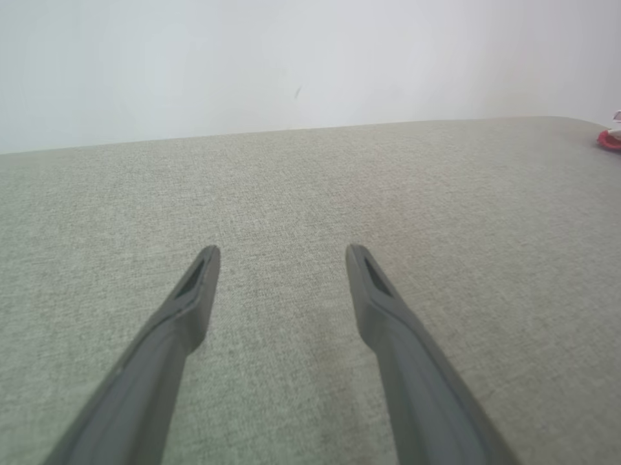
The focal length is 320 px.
Under 29 centimetres from the camera, pixel 154,297?
Answer:
Yes
Can you tell how far pixel 269,145 is from the camera?
Answer:
28.9 centimetres
Depth of pixel 57,51 from the viewer?
Answer:
35.4 centimetres
distance camera pixel 105,332
Answer:
11.6 centimetres
How much is the distance from pixel 28,29 to pixel 154,297?
Answer:
42.8 centimetres
How far is pixel 218,332 from me, looking through this camera?
Answer:
12.3 centimetres
Depth of pixel 342,95 from the viewer?
Answer:
53.4 centimetres
Checking: how far is pixel 105,332 from pixel 218,332?
Answer:
4.6 centimetres
